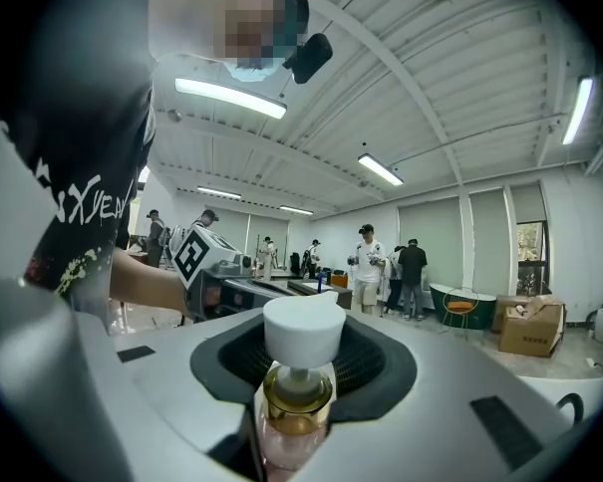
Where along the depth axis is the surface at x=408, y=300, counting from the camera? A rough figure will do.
8 feet
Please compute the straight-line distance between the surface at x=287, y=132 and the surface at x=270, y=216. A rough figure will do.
12 feet
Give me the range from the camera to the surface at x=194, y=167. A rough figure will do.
10 feet
